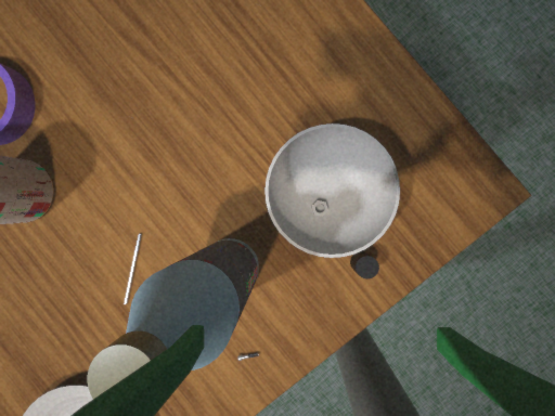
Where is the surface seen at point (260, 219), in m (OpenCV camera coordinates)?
(-0.019, 0.013, 0.322)

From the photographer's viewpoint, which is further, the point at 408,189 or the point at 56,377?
the point at 56,377

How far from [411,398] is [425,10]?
1.693 metres

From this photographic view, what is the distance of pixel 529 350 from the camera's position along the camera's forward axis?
1214 mm

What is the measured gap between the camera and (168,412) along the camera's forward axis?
0.331 metres

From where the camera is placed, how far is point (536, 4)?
3.915ft

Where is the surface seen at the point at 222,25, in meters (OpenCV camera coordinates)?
(-0.062, -0.208, 0.321)

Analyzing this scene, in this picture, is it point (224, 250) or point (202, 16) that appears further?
point (202, 16)

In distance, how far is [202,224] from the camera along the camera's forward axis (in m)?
0.326

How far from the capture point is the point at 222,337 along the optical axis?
0.171 meters

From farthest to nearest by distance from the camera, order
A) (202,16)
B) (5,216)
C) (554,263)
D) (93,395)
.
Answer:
(554,263) > (202,16) > (5,216) > (93,395)

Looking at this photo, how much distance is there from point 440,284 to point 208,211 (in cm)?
124.5

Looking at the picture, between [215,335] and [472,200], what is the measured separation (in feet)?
0.992

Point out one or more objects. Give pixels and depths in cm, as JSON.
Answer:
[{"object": "bottle", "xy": [180, 306], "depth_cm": 15.3}, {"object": "bowl", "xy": [336, 181], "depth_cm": 31.4}, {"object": "nut", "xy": [320, 213], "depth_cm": 30.6}, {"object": "bolt", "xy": [247, 356], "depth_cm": 32.0}, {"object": "cap", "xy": [364, 264], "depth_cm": 29.0}]

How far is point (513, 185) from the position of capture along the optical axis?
309 millimetres

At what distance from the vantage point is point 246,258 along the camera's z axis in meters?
0.275

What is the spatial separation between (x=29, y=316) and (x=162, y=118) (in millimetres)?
285

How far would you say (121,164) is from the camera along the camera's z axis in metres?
0.329
